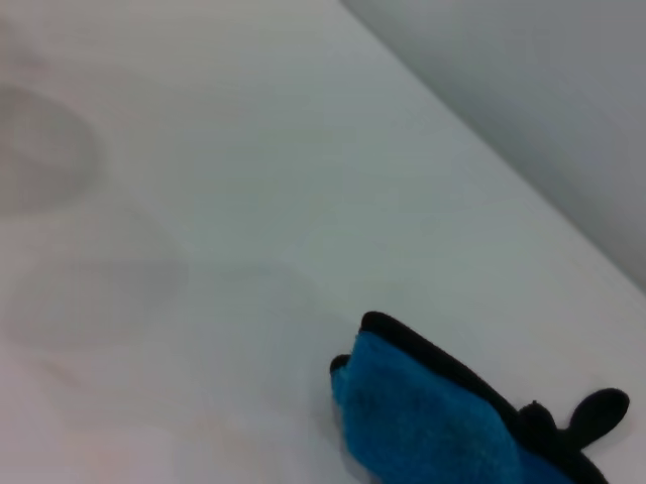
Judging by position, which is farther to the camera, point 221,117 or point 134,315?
point 221,117

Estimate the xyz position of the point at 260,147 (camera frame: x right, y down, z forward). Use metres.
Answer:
(-0.032, -0.044, 0.281)

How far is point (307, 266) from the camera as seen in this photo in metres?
0.238

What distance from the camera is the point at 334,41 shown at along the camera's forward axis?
1.227 feet

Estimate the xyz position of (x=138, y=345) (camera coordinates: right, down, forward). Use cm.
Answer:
(-6.0, 3.2, 19.2)

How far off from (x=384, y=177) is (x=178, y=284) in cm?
12.4

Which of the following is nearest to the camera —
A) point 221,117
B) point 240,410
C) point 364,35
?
point 240,410

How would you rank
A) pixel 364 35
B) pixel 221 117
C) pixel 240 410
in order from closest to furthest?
pixel 240 410, pixel 221 117, pixel 364 35

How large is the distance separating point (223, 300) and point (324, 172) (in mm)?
95

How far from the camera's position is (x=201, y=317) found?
0.676 ft

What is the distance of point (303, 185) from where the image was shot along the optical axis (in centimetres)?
27.3

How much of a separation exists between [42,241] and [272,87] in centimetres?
15.3

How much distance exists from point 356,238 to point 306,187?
0.035 meters

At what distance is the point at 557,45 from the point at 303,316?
0.198 m

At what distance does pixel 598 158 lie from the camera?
1.029 feet

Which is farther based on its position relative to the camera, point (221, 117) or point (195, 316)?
point (221, 117)

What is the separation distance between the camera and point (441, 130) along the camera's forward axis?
1.120 feet

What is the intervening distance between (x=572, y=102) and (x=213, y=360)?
0.228m

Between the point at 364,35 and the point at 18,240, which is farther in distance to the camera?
the point at 364,35

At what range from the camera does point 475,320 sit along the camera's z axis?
24.6 cm

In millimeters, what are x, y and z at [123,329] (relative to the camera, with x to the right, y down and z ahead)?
(-65, 27, 194)

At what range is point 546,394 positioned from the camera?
232 millimetres

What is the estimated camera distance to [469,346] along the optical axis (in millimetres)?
235
